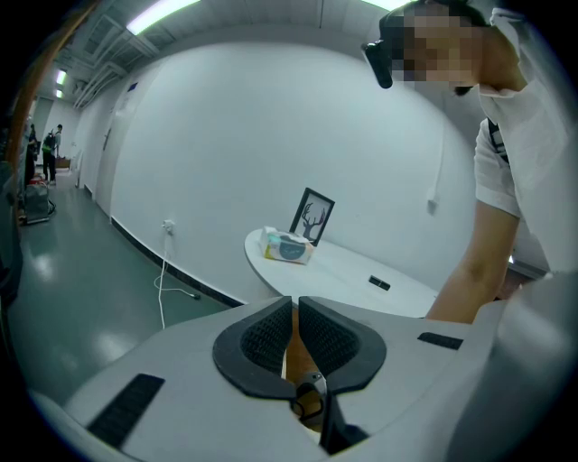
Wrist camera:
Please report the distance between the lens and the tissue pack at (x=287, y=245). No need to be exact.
about 314 millimeters
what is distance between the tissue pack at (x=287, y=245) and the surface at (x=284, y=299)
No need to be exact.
about 215 millimeters
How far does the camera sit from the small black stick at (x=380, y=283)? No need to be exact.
about 382 millimeters
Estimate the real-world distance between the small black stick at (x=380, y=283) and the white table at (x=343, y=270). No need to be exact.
about 132 millimeters
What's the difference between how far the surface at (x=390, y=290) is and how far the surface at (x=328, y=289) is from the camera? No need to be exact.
about 116 millimeters
